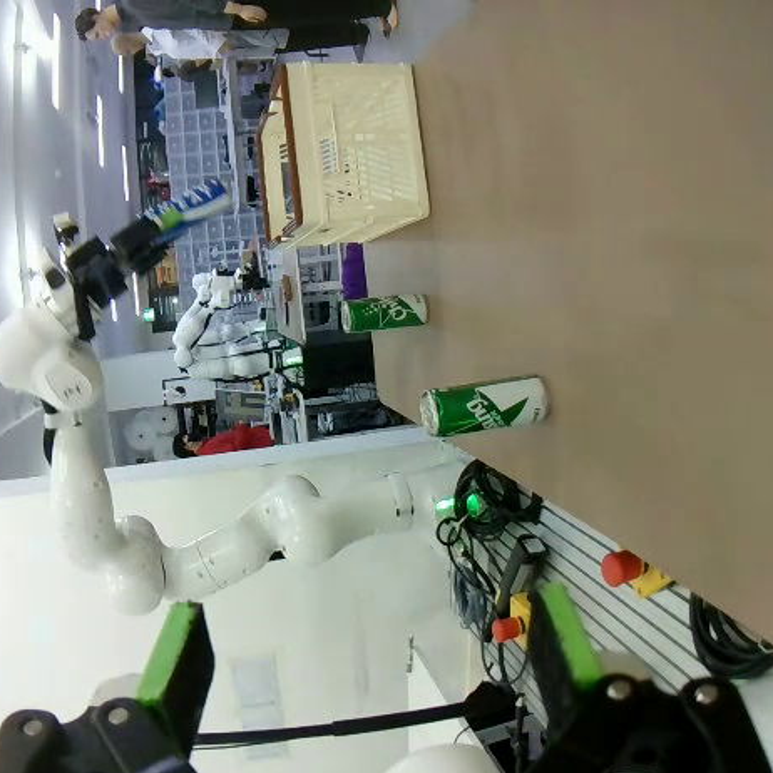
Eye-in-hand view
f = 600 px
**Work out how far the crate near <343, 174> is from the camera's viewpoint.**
Looking through the camera, the crate near <343, 174> is about 83.5 cm away.

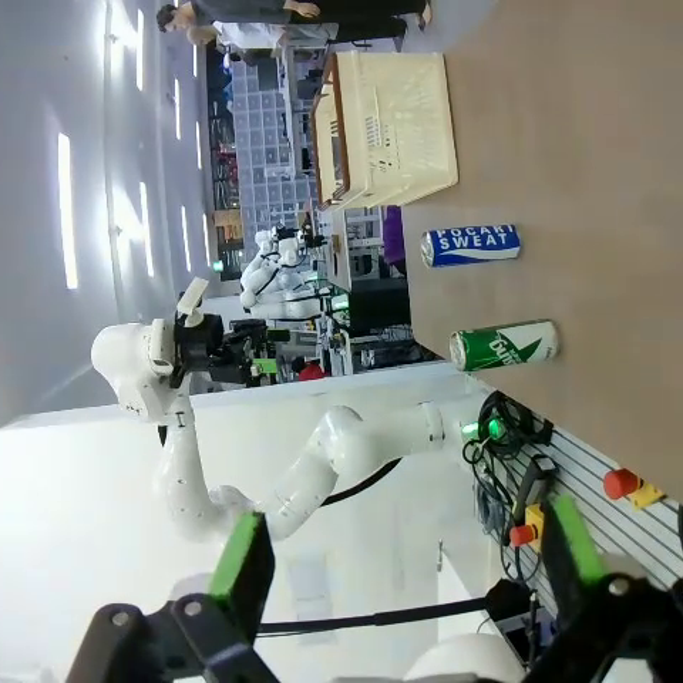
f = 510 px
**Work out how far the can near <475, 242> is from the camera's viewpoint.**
Looking through the camera, the can near <475, 242> is about 68.2 cm away.

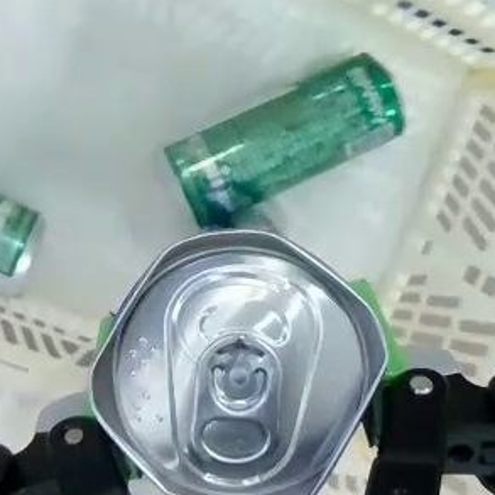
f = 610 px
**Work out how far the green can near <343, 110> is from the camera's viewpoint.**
Looking through the camera, the green can near <343, 110> is about 32.2 cm away.

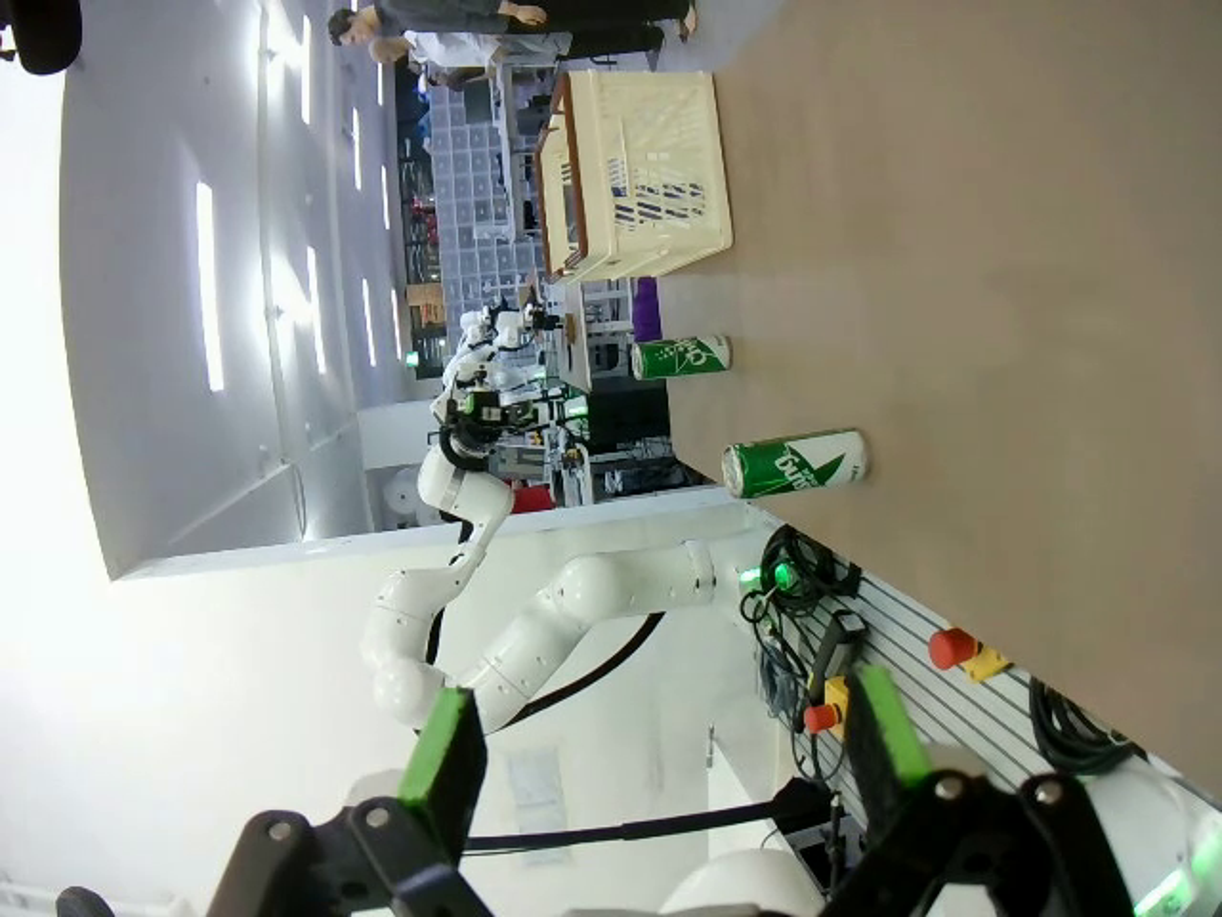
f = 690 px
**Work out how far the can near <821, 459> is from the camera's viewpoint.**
Looking through the camera, the can near <821, 459> is about 61.8 cm away.

